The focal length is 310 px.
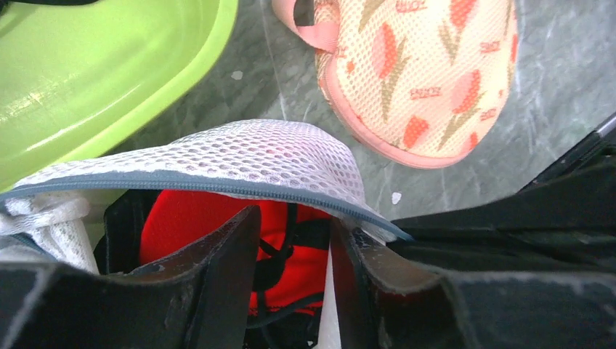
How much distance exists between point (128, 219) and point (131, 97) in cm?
10.2

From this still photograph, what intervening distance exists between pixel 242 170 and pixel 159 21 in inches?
6.27

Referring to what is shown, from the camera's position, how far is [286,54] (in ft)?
0.753

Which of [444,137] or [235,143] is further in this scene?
[444,137]

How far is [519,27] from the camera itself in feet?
0.902

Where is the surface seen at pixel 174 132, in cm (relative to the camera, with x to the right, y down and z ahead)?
(-9.2, -3.0, 21.7)

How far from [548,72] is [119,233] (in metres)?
0.363

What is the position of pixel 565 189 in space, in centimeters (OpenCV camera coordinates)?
(6.2, 0.3, 7.5)

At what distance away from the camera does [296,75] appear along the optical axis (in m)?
0.233

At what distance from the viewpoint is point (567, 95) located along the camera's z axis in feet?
0.975

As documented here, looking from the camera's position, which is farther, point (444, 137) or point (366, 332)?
point (444, 137)

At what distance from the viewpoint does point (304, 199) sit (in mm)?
104

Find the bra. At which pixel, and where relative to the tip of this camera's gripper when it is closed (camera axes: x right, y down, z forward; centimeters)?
[189,219], offset (-4.9, 0.3, -0.3)

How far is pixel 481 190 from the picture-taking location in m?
0.286

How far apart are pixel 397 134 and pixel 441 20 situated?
7.3cm

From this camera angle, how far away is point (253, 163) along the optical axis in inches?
4.32

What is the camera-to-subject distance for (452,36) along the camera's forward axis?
193mm
